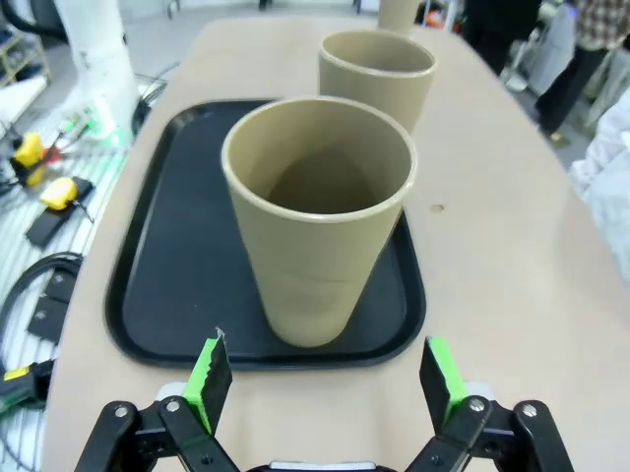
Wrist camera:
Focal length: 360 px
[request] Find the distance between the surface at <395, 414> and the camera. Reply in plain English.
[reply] 23.5 cm from the camera.
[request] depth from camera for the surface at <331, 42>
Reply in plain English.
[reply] Roughly 23.8 cm from the viewpoint.
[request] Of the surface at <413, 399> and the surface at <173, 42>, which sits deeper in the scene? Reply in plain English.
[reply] The surface at <173, 42>, I'd say.
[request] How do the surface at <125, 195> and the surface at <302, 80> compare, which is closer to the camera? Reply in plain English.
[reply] Should be the surface at <125, 195>.
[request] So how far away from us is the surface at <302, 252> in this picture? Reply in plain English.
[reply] It's about 14.5 cm away.
